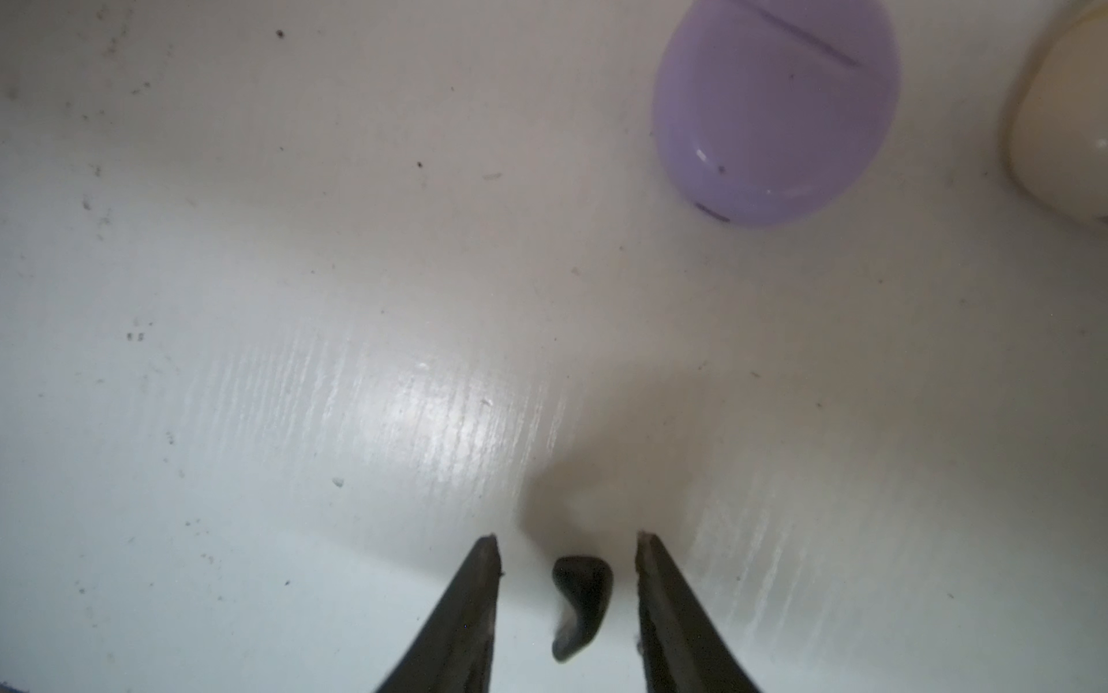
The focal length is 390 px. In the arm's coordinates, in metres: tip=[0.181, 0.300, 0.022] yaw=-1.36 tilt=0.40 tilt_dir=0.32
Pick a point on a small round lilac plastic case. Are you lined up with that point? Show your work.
Small round lilac plastic case: at (779, 75)
Going straight down, the gripper lands at: (567, 529)
Offset right in the picture ≈ 0.041 m
Offset up in the picture ≈ 0.101 m
Picture right, in the arm's axes = (cos(yaw), sin(yaw)) = (cos(-1.36), sin(-1.36)) = (0.209, -0.978)
Picture up, in the arm's axes = (-sin(yaw), cos(yaw)) = (0.978, 0.209)
Move = offset right × picture right + offset up × picture up = 0.041 × (0.209, -0.978) + 0.101 × (0.978, 0.209) = (0.107, -0.019) m
Target = tip + move = (0.181, 0.300) + (0.107, -0.019) = (0.288, 0.281) m
Length of the move = √(0.107² + (-0.019)²) = 0.109 m
Lined up (within 0.02 m)? 0.109 ≥ 0.02, so no
